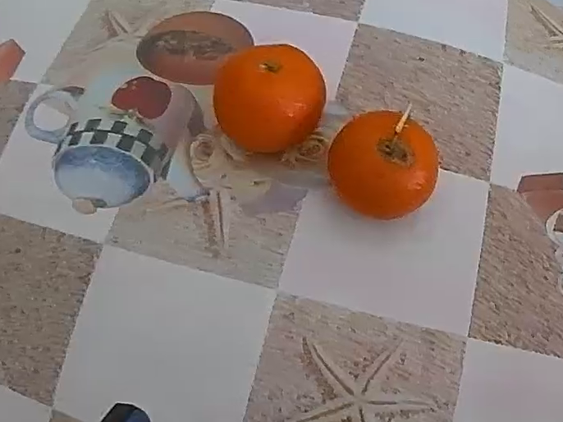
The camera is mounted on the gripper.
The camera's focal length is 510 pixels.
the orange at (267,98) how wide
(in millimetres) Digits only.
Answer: 39
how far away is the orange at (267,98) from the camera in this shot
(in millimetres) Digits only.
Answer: 158
